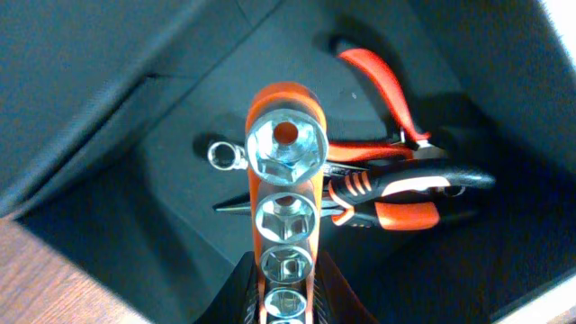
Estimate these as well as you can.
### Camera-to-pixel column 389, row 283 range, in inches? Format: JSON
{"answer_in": 7.7}

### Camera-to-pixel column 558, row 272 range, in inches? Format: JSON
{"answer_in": 5.2}

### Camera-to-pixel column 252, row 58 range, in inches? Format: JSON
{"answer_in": 6.7}

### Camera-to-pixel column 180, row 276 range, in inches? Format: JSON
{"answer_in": 6.3}

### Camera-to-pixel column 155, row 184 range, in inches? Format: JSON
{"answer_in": 7.6}

